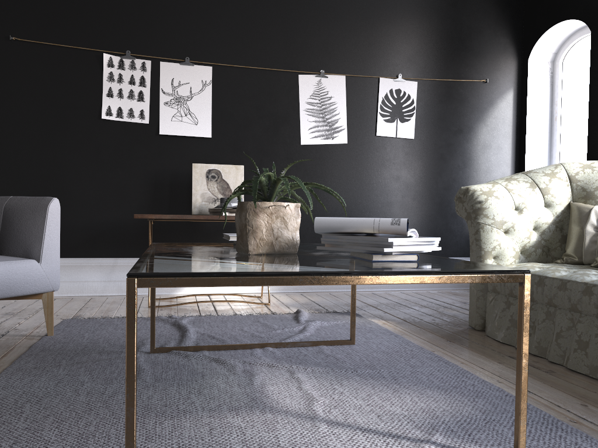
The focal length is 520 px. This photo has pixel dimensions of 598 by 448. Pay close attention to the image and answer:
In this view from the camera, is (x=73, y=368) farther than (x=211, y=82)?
No

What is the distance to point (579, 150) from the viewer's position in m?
5.13

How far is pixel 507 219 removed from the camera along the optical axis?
3326 mm

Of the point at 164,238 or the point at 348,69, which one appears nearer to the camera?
the point at 164,238

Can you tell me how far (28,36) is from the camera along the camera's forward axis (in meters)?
4.33

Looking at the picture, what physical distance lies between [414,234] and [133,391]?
106 centimetres

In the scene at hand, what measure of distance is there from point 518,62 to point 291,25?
2.45 meters

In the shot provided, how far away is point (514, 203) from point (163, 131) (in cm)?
296

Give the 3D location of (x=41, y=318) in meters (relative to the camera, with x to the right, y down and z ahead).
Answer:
(-1.74, 0.57, 3.49)

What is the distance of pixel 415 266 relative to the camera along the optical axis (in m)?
1.52

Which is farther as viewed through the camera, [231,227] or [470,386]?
[231,227]

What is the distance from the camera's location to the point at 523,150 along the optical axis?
542 centimetres

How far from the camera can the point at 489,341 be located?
9.94 ft

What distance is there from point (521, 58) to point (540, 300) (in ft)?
11.9

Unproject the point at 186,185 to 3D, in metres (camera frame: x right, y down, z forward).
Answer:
(-1.02, -0.44, 4.68)

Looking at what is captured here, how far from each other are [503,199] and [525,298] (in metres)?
2.05

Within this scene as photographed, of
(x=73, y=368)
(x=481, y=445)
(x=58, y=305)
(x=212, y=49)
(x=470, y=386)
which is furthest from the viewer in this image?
(x=212, y=49)

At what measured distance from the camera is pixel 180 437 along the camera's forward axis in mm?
1622

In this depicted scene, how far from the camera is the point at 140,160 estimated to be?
4.57m

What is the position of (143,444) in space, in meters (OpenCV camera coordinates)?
(-0.47, 0.64, 1.57)

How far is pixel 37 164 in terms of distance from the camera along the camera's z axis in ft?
14.4

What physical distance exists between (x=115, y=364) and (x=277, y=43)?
3465 millimetres

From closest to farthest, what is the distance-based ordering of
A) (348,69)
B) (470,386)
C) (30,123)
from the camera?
(470,386), (30,123), (348,69)
